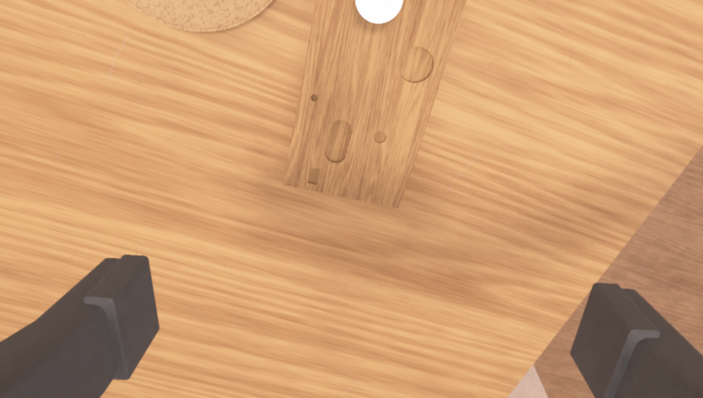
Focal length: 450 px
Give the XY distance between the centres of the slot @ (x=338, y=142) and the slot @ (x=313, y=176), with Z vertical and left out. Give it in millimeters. 43 mm.
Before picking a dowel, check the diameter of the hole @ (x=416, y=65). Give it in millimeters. 31 mm.
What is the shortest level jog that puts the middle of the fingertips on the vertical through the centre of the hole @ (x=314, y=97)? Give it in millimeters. 50 mm.
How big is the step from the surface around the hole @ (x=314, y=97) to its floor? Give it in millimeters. 4 mm.
